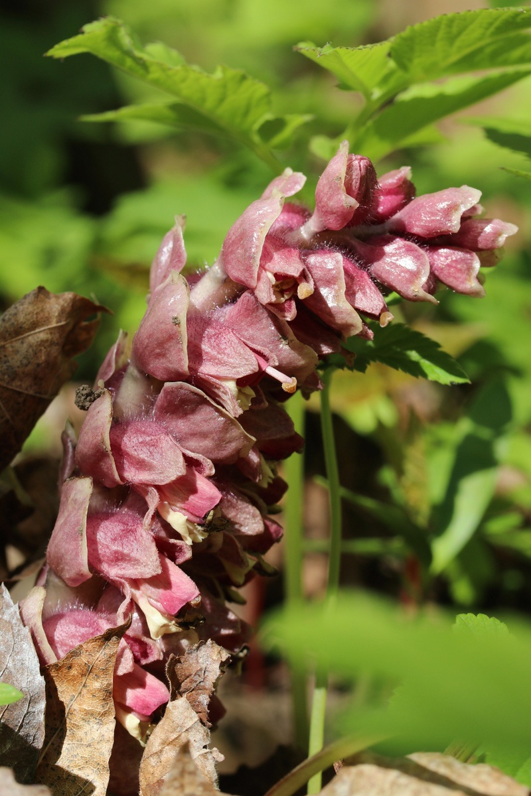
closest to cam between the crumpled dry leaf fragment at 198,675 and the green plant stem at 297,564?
The crumpled dry leaf fragment
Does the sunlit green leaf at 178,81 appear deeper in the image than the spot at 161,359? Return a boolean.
True
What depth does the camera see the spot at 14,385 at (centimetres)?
16cm
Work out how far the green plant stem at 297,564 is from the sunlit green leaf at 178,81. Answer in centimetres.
7cm
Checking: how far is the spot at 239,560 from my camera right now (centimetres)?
14cm
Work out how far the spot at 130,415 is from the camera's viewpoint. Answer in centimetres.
14cm
